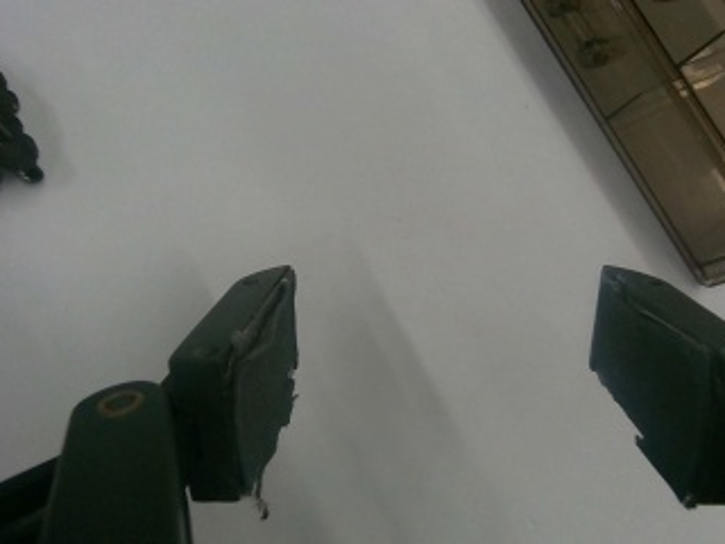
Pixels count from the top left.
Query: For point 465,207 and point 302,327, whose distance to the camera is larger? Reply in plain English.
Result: That would be point 465,207.
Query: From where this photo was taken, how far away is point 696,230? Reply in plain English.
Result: The depth is 18.6 cm.
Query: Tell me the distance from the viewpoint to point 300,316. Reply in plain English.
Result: I'd estimate 14.2 cm.
